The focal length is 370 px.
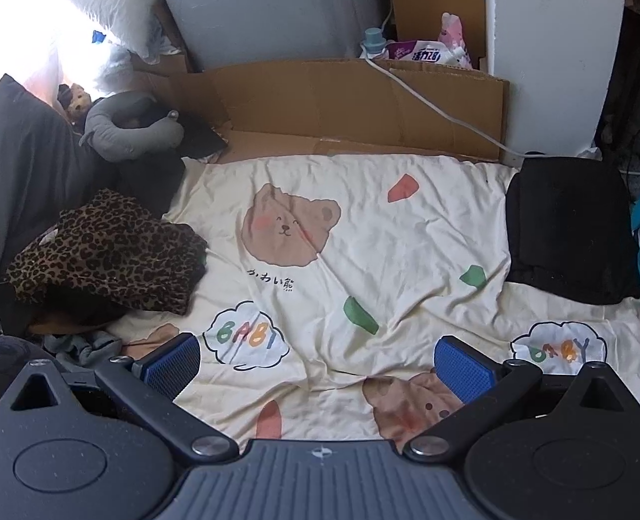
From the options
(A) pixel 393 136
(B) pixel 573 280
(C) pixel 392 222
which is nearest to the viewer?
(B) pixel 573 280

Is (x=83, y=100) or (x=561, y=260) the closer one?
(x=561, y=260)

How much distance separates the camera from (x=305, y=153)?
35.61 inches

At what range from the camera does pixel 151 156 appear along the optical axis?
858 millimetres

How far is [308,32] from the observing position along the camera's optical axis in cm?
73.0

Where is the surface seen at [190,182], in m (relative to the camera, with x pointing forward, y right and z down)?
(0.884, -0.323, -0.190)

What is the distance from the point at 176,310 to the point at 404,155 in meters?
0.586

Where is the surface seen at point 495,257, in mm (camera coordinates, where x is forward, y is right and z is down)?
(615, 309, -3)

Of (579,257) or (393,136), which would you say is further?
(393,136)

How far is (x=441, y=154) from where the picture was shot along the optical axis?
0.780 m

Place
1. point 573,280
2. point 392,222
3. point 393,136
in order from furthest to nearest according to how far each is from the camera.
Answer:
point 393,136, point 392,222, point 573,280

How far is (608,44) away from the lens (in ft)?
1.396

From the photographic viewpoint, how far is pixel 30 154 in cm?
70.6

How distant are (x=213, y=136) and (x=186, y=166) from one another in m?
0.161

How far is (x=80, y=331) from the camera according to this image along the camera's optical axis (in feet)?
2.149

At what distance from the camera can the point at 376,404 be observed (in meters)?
0.515

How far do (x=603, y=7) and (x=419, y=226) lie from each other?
55.3 cm

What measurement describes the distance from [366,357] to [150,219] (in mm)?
575

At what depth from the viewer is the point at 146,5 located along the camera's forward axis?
0.717m

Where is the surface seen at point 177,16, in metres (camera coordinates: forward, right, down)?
(0.770, -0.372, -0.624)

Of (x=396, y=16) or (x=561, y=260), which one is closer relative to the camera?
(x=561, y=260)

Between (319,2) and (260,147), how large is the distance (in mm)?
422

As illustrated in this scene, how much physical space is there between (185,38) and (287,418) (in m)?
0.933
